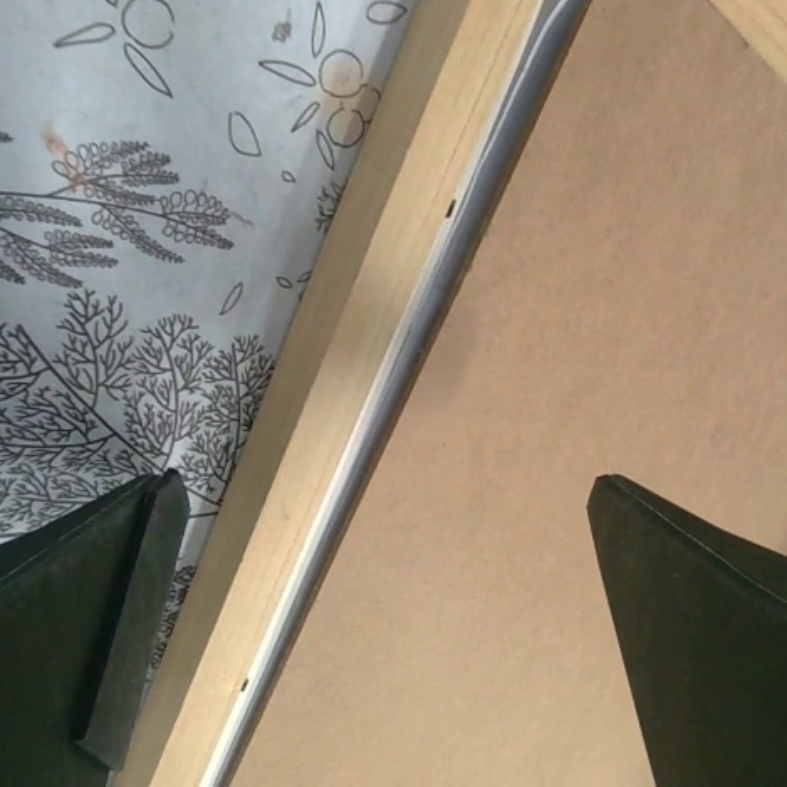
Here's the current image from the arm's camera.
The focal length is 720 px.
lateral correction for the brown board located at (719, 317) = Right.
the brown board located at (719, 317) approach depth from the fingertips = 8.7cm.
